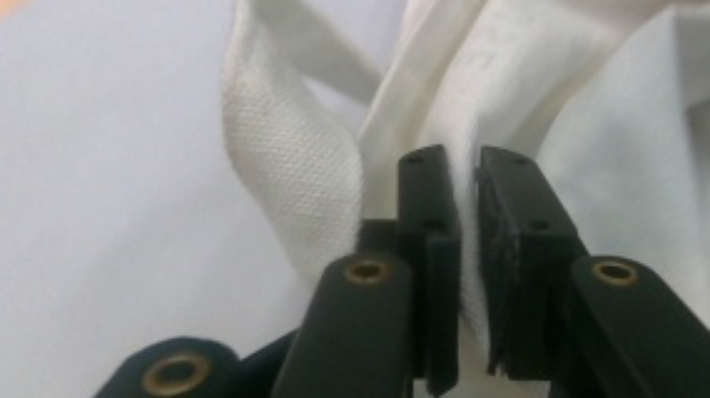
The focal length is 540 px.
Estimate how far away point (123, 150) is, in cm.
21.3
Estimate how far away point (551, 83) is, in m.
0.13
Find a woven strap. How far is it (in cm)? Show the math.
Position in the image: (280, 157)
Opposite edges: (225, 127), (356, 147)
Apparent size = √((356 - 225)² + (147 - 127)²) = 133 px
Real size ≈ 2.5 cm
Depth = focal length × real size / apparent size = 540 × 2.5 / 133 = 10.2 cm
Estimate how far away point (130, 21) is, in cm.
24.9
